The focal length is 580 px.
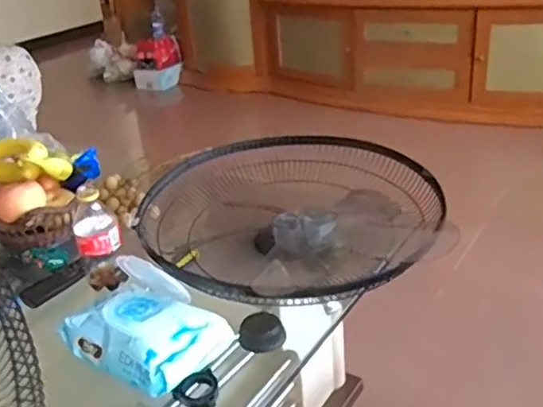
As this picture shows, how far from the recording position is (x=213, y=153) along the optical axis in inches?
40.18

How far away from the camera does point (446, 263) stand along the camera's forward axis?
5.284 feet

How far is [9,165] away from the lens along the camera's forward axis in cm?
99.3

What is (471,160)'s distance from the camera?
2.67 metres

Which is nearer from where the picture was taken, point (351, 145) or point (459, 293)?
point (351, 145)

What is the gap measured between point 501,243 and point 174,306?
134.9cm

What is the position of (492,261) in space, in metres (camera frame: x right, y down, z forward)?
(0.633, 0.168, 1.712)

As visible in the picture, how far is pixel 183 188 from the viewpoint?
3.114 feet

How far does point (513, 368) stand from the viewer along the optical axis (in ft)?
4.46

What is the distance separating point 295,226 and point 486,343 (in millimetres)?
854

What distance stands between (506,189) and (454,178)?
0.719 feet

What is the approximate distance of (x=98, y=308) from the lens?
0.70 m

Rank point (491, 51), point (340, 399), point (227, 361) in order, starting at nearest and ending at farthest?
point (227, 361) < point (340, 399) < point (491, 51)

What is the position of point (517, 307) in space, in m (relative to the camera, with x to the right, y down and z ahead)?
(0.671, 0.284, 1.636)

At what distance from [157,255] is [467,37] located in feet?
7.12

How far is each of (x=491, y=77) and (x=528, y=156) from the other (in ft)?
1.24

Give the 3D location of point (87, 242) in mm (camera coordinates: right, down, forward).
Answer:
(-253, 54, 793)

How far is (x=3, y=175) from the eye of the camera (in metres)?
0.99

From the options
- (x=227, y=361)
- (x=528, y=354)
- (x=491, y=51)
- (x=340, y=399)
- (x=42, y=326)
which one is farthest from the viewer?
(x=491, y=51)

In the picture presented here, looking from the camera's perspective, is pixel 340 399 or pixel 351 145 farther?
pixel 340 399

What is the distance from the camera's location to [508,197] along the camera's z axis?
259.7 centimetres

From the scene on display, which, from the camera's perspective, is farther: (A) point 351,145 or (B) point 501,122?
(B) point 501,122

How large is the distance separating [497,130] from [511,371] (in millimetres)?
1521
